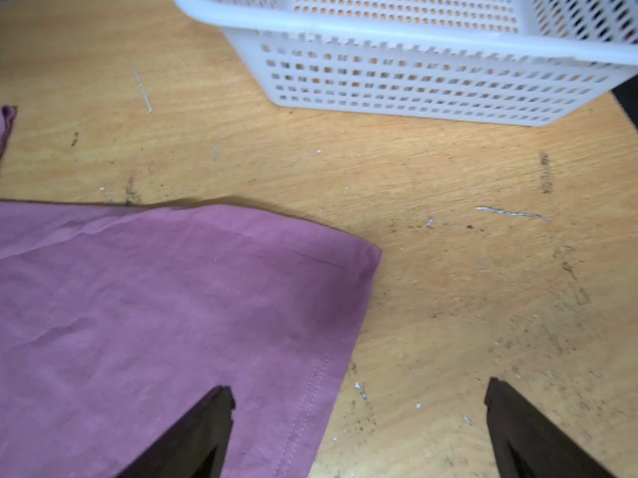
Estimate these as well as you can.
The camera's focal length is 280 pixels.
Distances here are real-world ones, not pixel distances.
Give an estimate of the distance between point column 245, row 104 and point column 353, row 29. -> 14.8 cm
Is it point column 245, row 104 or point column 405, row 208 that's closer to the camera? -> point column 405, row 208
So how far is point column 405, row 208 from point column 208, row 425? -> 20.3 cm
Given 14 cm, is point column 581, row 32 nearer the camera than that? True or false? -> false
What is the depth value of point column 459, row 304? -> 20.9 cm
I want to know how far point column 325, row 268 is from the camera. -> 22.2 cm
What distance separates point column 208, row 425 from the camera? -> 8.3 cm
